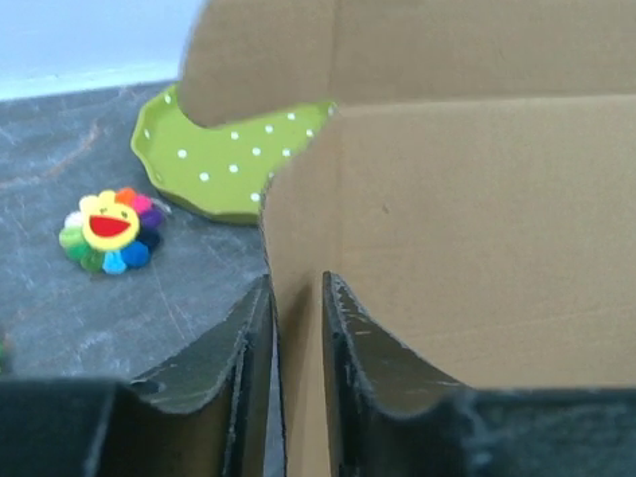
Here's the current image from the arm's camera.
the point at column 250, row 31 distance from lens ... 14 cm.
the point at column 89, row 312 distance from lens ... 35 cm.
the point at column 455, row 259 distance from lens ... 20 cm.
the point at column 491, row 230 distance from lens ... 20 cm.
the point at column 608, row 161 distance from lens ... 20 cm.
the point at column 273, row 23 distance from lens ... 14 cm.
